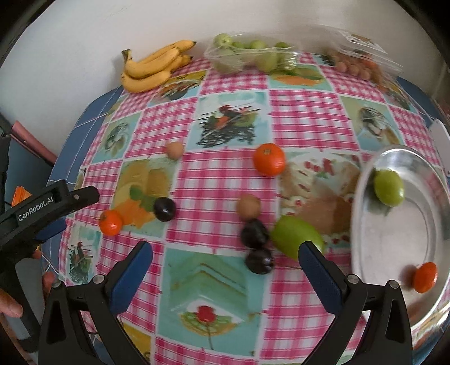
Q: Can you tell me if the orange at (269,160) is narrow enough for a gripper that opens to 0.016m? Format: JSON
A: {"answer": false}
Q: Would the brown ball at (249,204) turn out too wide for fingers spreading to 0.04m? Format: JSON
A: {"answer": false}
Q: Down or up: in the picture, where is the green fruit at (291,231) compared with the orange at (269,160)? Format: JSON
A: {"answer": "down"}
